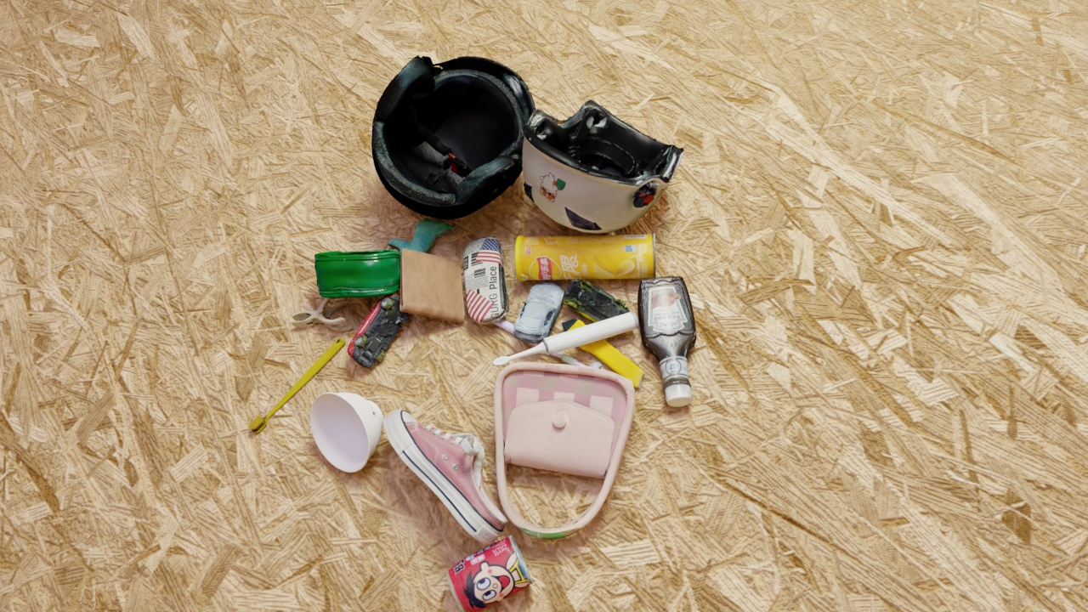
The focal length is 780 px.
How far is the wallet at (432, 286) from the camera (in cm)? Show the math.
Endpoints: (432, 254), (432, 318)
Actual span ≈ 9.9 cm
Span in pixels = 318 − 254 = 64 px
Depth = focal length × actual span / span in pixels = 780 × 9.9 / 64 = 120.7 cm
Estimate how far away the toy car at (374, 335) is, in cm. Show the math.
Endpoints: (398, 295), (356, 362)
Actual span ≈ 12.0 cm
Span in pixels = √((398 − 356)² + (362 − 295)²) = 79 px
Depth = focal length × actual span / span in pixels = 780 × 12.0 / 79 = 118.5 cm
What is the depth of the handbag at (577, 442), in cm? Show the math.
Endpoints: (564, 364), (564, 537)
Actual span ≈ 23.3 cm
Span in pixels = 537 − 364 = 173 px
Depth = focal length × actual span / span in pixels = 780 × 23.3 / 173 = 105.1 cm
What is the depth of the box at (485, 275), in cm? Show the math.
Endpoints: (479, 238), (489, 323)
Actual span ≈ 13.4 cm
Span in pixels = √((489 − 479)² + (323 − 238)²) = 86 px
Depth = focal length × actual span / span in pixels = 780 × 13.4 / 86 = 121.5 cm
